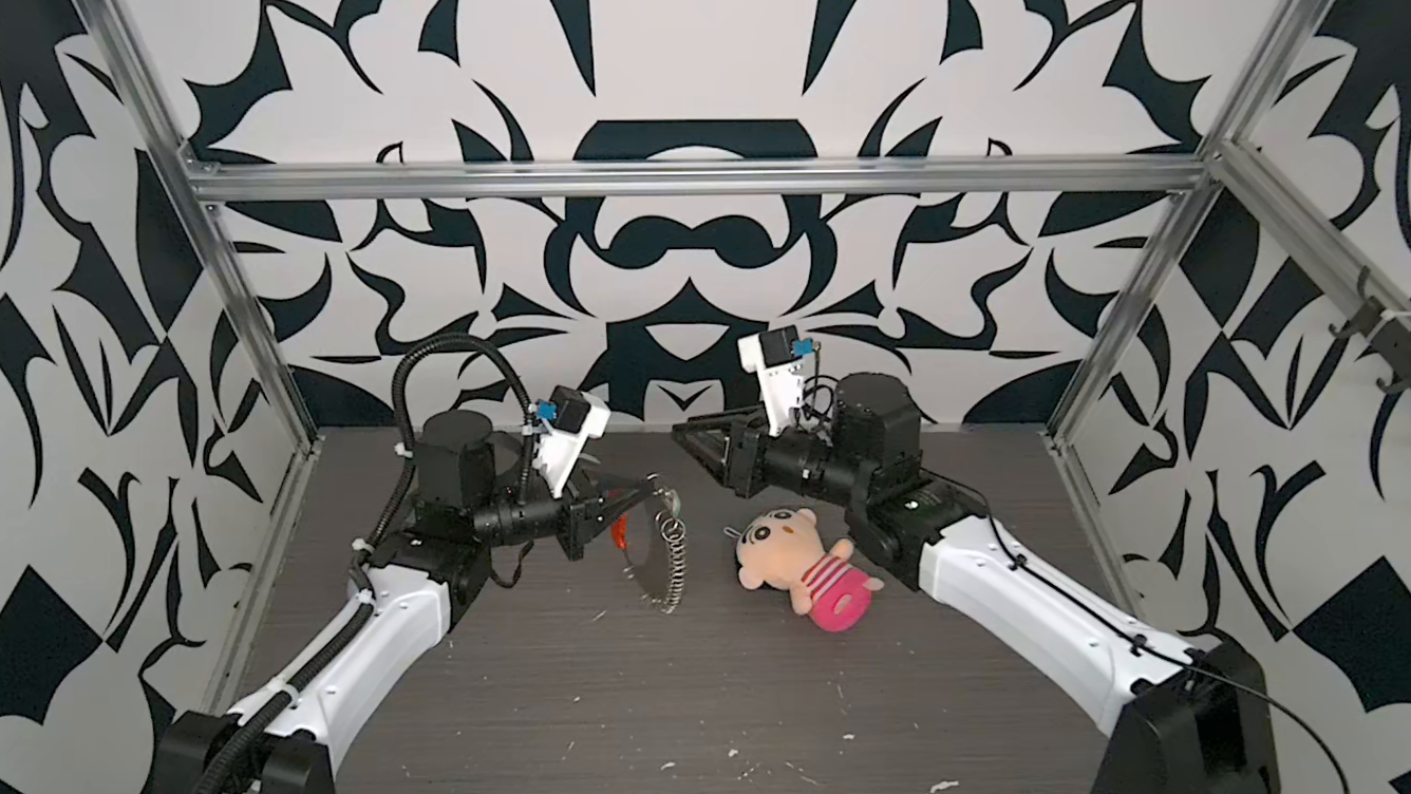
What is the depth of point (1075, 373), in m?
1.220
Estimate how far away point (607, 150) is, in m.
0.960
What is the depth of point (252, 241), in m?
1.041
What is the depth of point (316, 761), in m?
0.442
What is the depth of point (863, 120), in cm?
93.1
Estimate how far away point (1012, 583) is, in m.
0.557
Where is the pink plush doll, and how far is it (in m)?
(781, 548), 1.004 m
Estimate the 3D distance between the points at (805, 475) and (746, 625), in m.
0.354
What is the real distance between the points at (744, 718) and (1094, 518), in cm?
66.3
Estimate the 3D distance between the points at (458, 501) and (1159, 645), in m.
0.503
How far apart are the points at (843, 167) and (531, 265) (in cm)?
41.5
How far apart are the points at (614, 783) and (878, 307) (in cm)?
73.4
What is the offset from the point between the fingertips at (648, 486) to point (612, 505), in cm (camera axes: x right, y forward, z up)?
-3.6, -0.9, -1.9
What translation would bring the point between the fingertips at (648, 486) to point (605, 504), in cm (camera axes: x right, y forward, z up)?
-4.2, -0.5, -1.8
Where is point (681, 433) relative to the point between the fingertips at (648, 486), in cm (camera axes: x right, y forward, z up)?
3.1, -1.7, 5.0
